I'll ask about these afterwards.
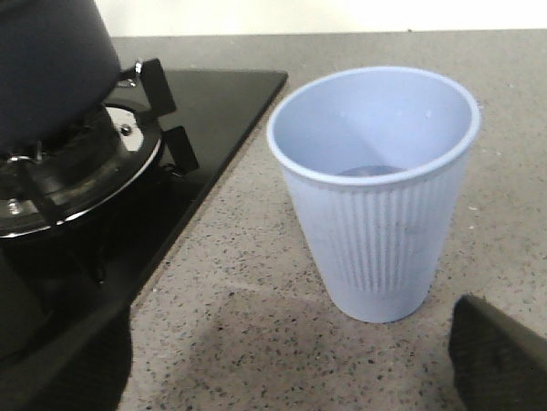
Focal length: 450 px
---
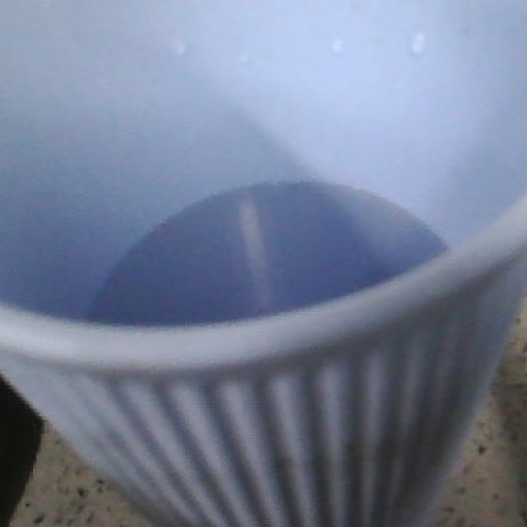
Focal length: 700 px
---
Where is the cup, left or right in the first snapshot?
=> Right
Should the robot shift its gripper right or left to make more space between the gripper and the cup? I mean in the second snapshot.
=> Right
